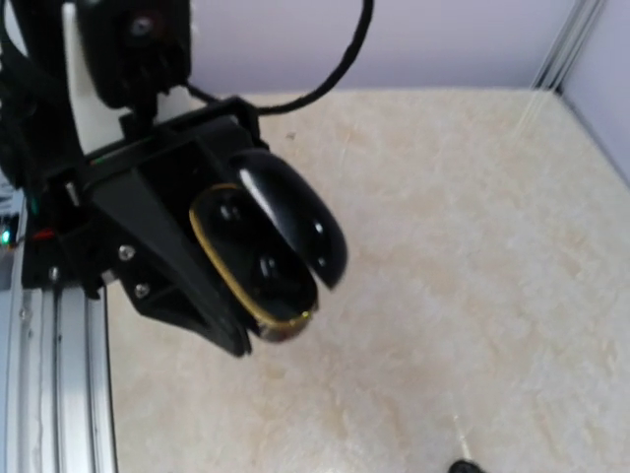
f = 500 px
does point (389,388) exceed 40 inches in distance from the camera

no

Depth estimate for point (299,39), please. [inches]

26.5 inches

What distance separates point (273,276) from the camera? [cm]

13.9 centimetres

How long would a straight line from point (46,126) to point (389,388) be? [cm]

34.4 centimetres

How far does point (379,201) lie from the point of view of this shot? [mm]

574 millimetres

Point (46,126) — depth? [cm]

27.8 centimetres

